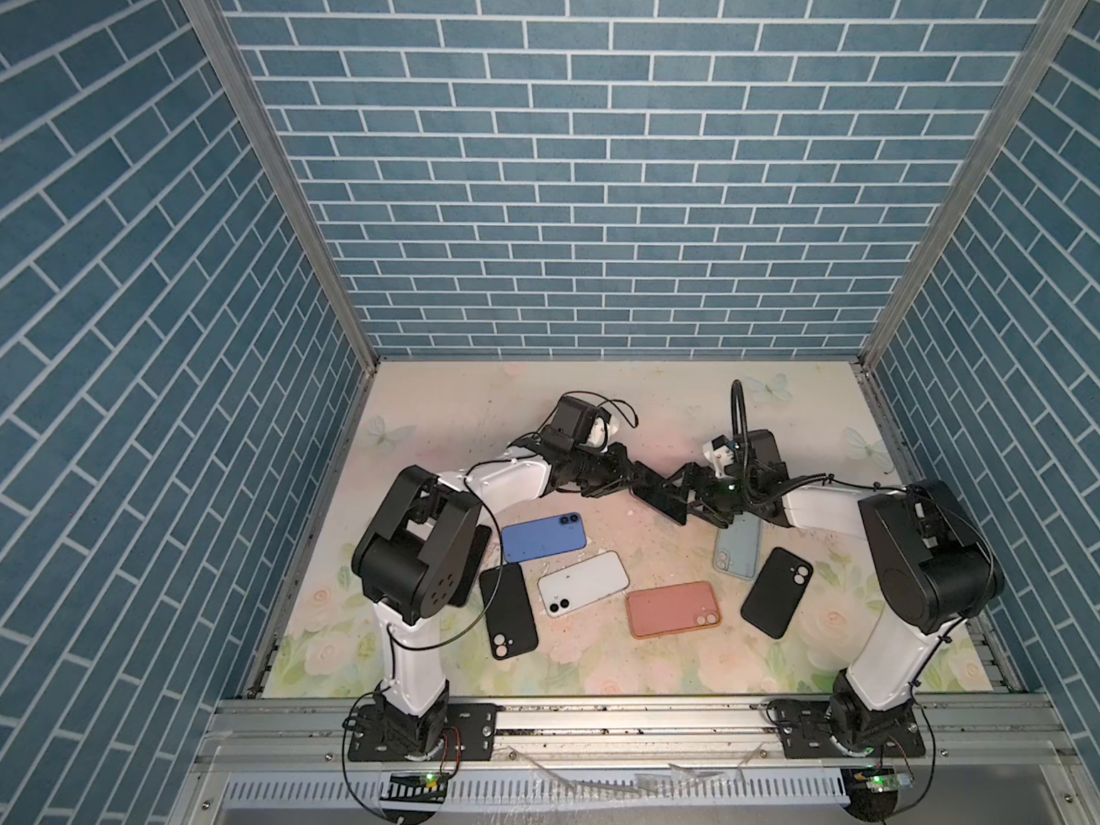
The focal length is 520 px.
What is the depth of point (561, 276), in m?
1.096
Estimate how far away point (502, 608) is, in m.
0.860
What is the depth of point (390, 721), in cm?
65.4
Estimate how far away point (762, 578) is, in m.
0.902
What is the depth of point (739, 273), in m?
1.092
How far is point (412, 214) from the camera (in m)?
0.990
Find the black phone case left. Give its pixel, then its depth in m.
(509, 614), 0.859 m
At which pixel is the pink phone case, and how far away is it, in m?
(666, 609), 0.871 m
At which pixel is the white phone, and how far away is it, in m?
(595, 577), 0.902 m
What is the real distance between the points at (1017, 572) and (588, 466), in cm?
70.4
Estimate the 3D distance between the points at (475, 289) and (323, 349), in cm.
33.4
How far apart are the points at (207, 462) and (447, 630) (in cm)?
43.5
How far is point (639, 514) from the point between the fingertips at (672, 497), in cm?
7.2
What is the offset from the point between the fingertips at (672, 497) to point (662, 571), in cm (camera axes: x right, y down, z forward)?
-2.6, 11.9, -5.3
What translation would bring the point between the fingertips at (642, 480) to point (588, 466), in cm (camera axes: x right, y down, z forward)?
-9.4, -3.7, -10.4
